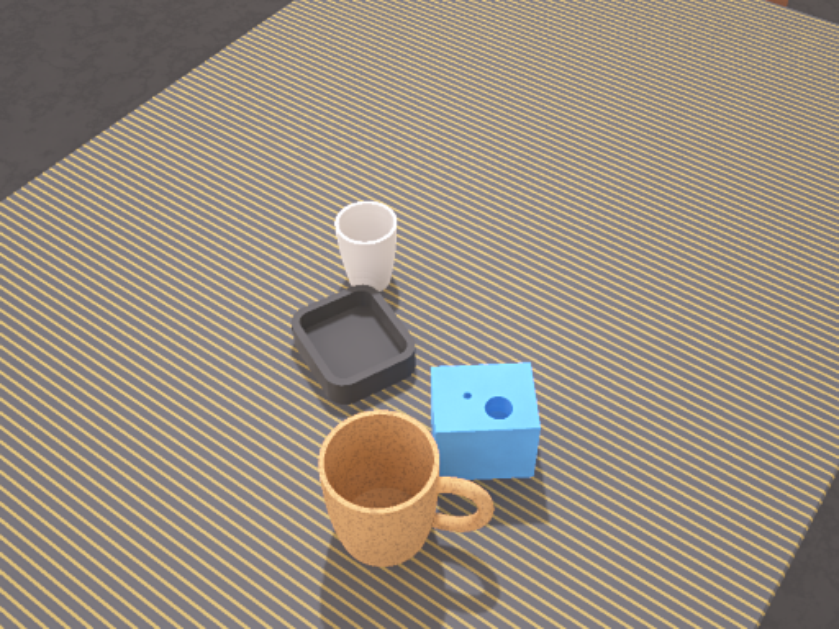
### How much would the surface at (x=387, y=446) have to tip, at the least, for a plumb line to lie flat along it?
3°

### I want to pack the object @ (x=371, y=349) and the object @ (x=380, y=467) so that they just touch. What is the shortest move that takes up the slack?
0.069 m

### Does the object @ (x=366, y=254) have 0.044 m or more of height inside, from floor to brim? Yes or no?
yes

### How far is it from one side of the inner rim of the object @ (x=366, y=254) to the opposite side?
0.044 m

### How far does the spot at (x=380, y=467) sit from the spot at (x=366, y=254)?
0.177 m

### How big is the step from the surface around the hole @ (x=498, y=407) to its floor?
0.017 m

